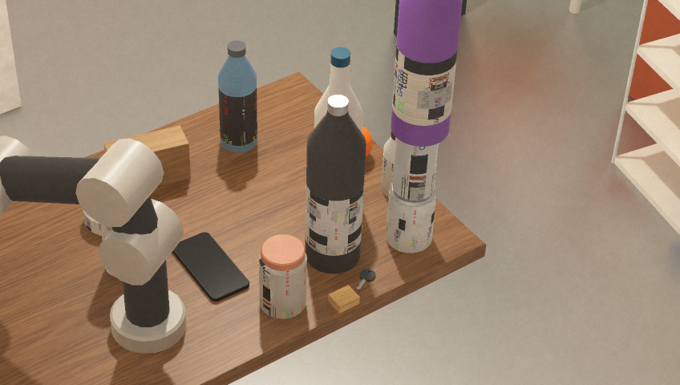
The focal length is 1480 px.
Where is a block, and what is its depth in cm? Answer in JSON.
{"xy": [343, 298], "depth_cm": 225.0}
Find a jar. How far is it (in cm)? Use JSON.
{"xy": [282, 277], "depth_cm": 217.0}
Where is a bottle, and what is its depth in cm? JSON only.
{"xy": [237, 100], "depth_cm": 244.3}
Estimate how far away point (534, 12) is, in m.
3.972
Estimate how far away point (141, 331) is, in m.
2.164
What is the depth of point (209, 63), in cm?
376.5
